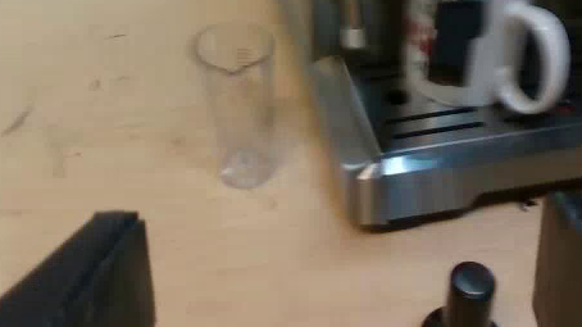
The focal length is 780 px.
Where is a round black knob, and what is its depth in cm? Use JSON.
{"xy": [467, 314], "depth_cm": 40.4}
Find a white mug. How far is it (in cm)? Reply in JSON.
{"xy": [509, 14], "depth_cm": 48.3}
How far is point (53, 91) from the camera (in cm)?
62.4
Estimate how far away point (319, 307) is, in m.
0.469
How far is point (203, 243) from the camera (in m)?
0.507
